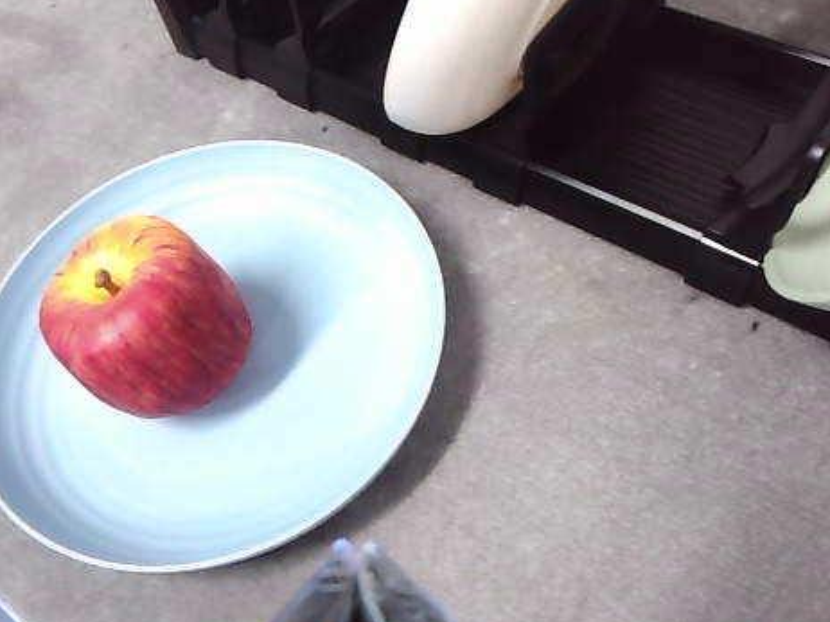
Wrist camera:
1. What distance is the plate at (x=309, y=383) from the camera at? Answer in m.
0.327
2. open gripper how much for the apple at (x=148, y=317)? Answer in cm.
7.5
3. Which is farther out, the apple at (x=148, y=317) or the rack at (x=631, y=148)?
rack
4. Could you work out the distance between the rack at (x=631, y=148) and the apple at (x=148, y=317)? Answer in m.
0.216
